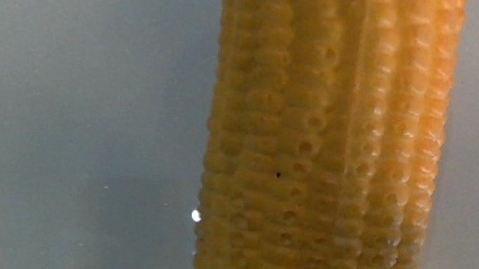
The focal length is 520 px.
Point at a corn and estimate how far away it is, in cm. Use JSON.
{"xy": [326, 169], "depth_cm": 9.1}
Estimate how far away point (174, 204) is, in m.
0.140
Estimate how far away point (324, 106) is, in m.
0.089
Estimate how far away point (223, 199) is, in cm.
9.7
